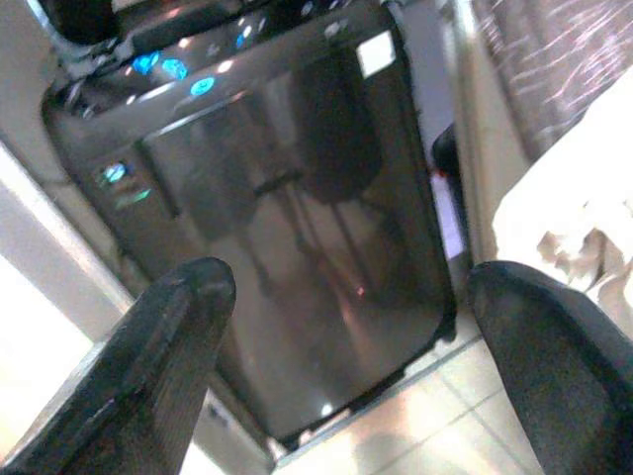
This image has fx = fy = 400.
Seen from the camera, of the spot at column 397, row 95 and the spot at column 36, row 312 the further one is the spot at column 397, row 95.
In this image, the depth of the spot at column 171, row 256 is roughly 62.2 cm.
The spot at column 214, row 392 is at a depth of 75.5 cm.
